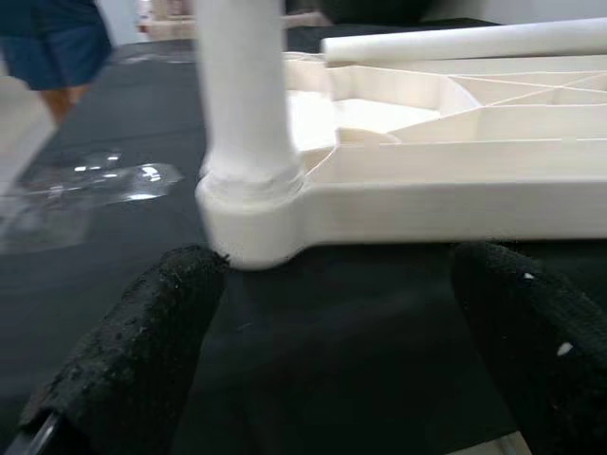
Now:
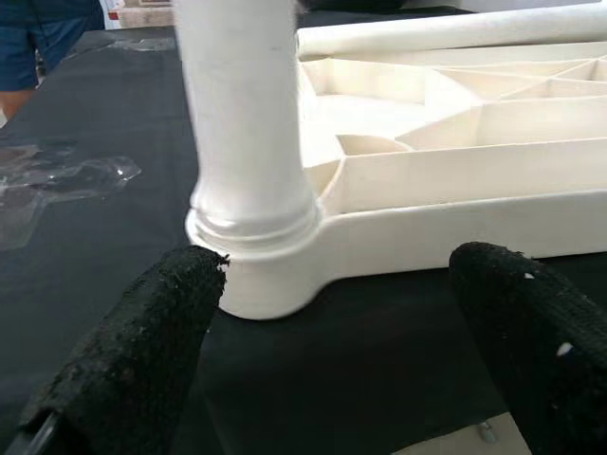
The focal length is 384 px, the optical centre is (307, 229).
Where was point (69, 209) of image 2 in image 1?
[119, 210]
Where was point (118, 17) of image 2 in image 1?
[146, 30]
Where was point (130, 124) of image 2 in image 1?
[168, 132]
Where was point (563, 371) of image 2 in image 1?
on the gripper
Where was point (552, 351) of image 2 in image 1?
on the gripper
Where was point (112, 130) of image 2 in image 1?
[151, 138]
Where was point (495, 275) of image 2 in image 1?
on the gripper
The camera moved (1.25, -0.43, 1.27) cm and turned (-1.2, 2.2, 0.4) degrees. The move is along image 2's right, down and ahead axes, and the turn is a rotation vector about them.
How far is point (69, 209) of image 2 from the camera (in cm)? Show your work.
Match in image 1: (119, 210)
Lens distortion: small
Without the rotation = (119, 210) rotated by (1.2, -2.2, -0.4) degrees = (100, 203)
Parallax in x = 100 - 69 = 31 px
Pixels from centre = 100 - 307 = -207 px
Depth = (focal length * move right - pixels from centre * move ahead) / parallax = (384 * 1.25 - (-207) * 1.27) / 31 = (480 - (-262.89)) / 31 = 742.89 / 31 = 24.0 cm
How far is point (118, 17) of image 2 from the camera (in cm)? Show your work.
Match in image 1: (146, 30)
Lens distortion: small
Without the rotation = (146, 30) rotated by (1.2, -2.2, -0.4) degrees = (125, 17)
Parallax in x = 125 - 118 = 7 px, too small to triangulate
Depth: about 100.9 cm
